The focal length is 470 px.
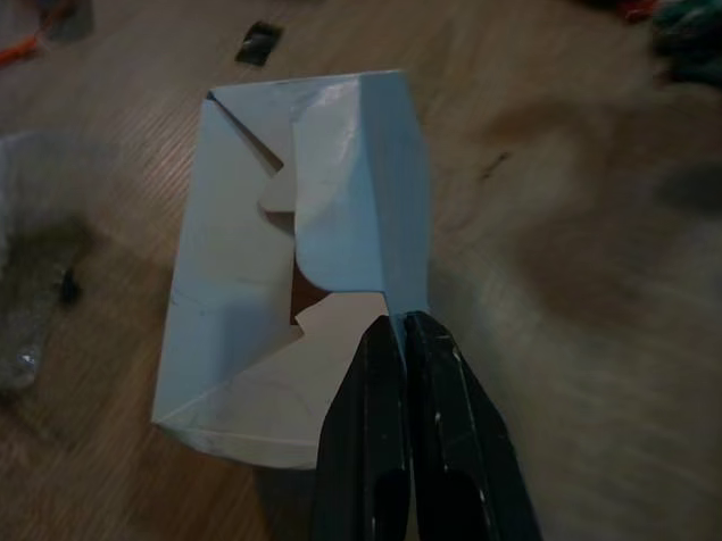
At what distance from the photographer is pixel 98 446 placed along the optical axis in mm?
177

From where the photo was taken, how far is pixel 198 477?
17.3 centimetres

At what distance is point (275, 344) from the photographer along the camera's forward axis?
5.24 inches

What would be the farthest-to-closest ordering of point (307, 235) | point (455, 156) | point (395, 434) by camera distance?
point (455, 156) → point (307, 235) → point (395, 434)

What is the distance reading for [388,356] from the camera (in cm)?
8.7

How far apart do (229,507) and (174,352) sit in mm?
67

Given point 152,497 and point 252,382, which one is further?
point 152,497

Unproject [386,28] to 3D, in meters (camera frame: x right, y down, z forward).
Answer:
(0.015, -0.143, 0.274)

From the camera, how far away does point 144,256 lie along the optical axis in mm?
216

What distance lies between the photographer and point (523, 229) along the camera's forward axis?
20.8 cm

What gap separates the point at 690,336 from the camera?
7.29 inches

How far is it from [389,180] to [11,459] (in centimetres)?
17.9

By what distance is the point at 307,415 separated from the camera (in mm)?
117

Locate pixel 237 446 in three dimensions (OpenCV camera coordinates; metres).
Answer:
(-0.032, 0.046, 0.122)

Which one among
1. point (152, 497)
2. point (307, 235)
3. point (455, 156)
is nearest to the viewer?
point (307, 235)

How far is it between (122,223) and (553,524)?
0.726ft

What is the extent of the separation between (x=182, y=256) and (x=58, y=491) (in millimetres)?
104

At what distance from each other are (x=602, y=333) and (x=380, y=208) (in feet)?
0.39

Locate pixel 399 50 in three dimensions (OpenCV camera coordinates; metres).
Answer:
(0.022, -0.127, 0.266)

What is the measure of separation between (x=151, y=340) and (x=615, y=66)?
271mm

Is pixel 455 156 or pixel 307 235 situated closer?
pixel 307 235

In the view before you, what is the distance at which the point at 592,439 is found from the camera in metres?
0.17
